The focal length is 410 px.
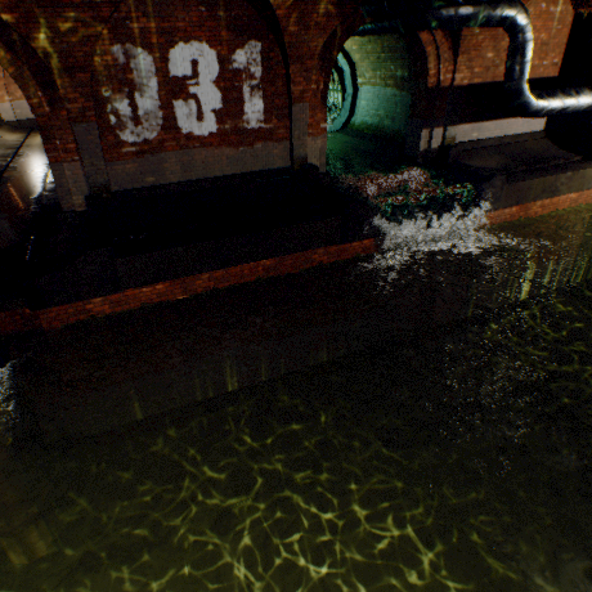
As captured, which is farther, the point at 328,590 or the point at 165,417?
the point at 165,417

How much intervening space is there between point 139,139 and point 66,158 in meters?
1.61

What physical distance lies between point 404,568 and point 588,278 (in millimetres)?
12647

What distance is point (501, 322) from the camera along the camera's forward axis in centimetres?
1383

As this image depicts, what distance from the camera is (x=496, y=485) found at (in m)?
9.82

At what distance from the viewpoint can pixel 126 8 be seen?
25.4 feet

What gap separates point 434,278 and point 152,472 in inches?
358

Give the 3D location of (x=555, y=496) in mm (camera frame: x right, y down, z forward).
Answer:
(5625, 4341, 9638)

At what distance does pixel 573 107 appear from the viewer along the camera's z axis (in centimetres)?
1071

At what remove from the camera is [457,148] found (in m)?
12.3

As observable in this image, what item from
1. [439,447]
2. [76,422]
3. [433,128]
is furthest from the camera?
[433,128]

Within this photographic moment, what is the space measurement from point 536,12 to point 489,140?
3572 mm

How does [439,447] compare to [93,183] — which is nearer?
[93,183]

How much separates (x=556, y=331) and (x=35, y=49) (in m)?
15.9

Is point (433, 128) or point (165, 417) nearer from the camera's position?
point (165, 417)

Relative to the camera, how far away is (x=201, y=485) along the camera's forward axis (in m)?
9.28

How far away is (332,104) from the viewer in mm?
17392

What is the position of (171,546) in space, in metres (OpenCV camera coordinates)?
(-2.52, 4.99, 8.34)

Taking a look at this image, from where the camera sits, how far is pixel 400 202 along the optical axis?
1129 centimetres

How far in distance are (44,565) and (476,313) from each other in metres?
13.0

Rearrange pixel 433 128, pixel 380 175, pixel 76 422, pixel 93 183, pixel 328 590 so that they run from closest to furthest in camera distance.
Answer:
pixel 328 590
pixel 93 183
pixel 76 422
pixel 433 128
pixel 380 175

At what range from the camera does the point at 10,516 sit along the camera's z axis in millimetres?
7173

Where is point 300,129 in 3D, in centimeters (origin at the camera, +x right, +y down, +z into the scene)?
(8, -427, 1032)
